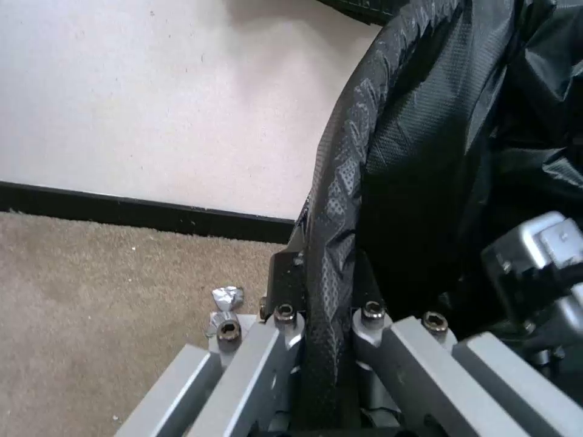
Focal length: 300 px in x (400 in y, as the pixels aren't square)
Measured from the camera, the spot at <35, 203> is 577 mm away.
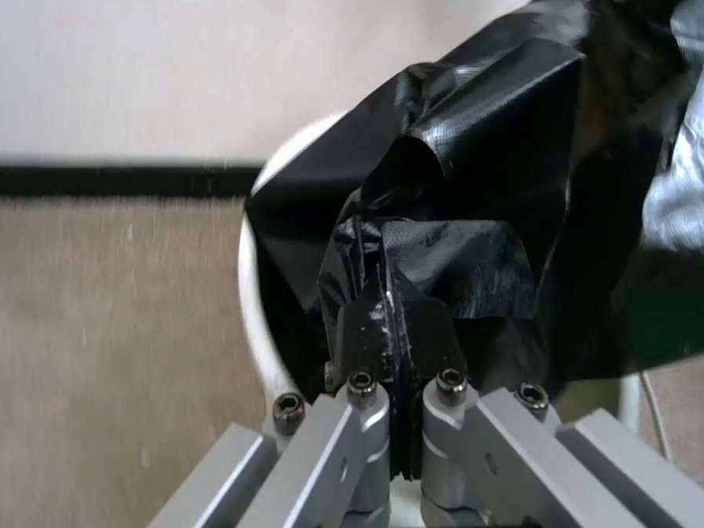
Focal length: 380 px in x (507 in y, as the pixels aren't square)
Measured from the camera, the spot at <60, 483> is 383 mm away.
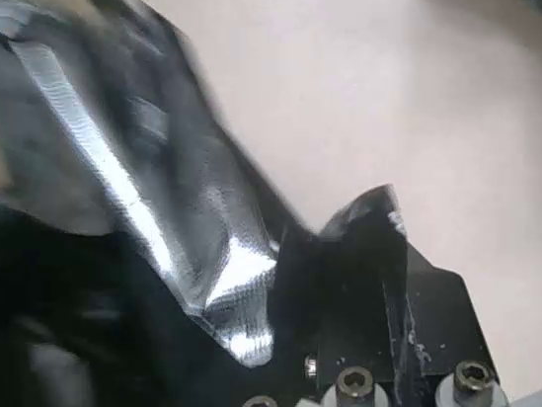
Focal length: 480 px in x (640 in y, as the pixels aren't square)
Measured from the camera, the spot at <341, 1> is 518 mm away.
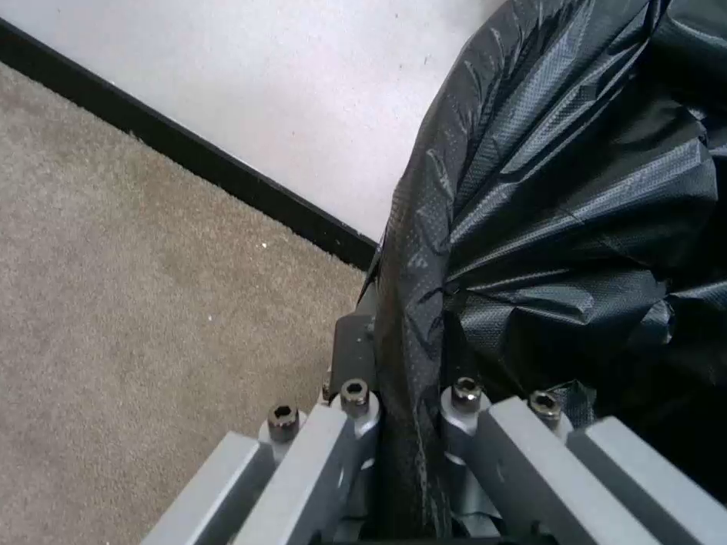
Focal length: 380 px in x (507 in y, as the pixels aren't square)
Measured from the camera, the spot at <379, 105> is 512 mm away.
